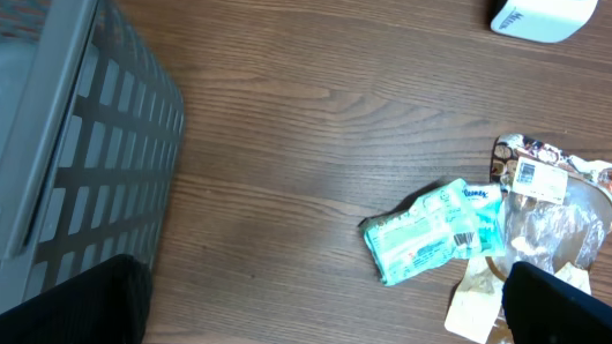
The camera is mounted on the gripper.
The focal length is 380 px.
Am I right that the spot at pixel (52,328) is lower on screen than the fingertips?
yes
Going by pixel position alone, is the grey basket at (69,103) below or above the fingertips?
above
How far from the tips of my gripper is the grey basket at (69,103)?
131mm
